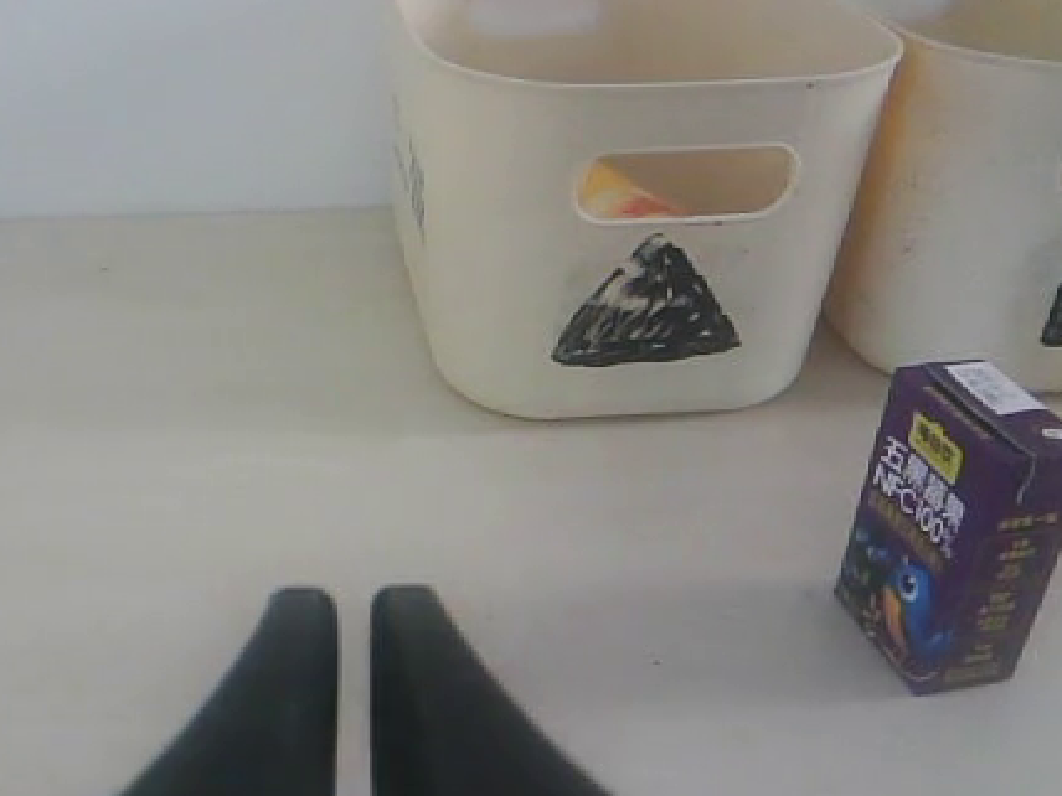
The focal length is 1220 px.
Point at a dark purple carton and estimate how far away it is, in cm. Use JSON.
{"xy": [978, 472], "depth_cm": 33.9}
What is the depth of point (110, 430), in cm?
50.3
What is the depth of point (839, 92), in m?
0.424
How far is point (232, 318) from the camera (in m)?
0.584
